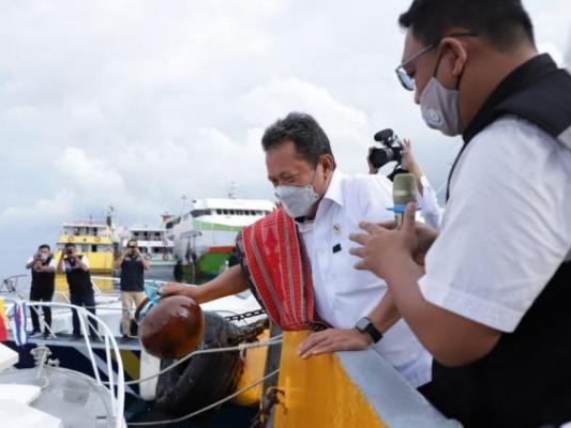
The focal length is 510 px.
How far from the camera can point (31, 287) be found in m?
10.4

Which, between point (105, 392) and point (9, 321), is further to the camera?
point (9, 321)

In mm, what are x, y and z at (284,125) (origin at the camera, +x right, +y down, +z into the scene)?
(-5, -451, 2586)

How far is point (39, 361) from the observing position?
3.97 meters

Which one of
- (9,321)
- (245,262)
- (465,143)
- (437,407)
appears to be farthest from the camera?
(9,321)

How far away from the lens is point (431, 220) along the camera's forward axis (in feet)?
8.36

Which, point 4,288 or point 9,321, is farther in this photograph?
point 4,288

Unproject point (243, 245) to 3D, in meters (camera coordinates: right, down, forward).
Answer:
(-0.24, 0.18, 2.87)

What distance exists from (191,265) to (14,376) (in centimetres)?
3948

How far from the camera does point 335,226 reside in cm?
250

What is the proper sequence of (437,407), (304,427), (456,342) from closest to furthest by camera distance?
(456,342) < (437,407) < (304,427)

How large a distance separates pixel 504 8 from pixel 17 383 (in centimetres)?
395

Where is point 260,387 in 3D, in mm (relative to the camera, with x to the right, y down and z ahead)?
(-201, 1422, 4145)

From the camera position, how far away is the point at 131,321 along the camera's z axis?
7.61 metres

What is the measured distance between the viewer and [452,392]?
4.71 ft

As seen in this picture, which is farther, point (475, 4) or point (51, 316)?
point (51, 316)

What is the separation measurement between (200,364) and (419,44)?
3.69 metres

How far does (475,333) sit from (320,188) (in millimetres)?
1656

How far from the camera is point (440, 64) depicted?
121cm

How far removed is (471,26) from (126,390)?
20.1 ft

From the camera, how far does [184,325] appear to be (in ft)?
8.72

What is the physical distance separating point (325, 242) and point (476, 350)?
60.9 inches

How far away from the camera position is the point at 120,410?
8.92 ft
